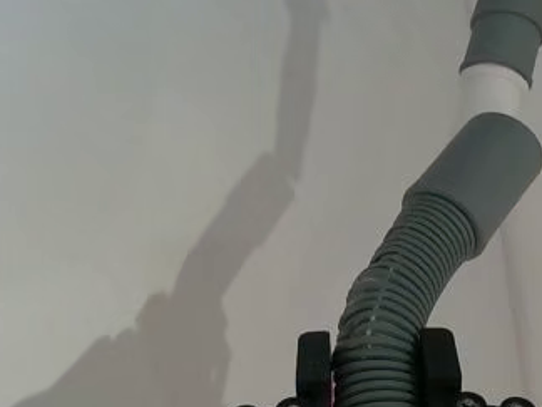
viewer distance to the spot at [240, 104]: 31.4 cm.
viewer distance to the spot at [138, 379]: 23.9 cm.
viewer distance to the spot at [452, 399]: 14.5 cm.
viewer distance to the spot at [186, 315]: 26.1 cm.
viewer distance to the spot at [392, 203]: 37.1 cm.
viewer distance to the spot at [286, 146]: 32.6 cm.
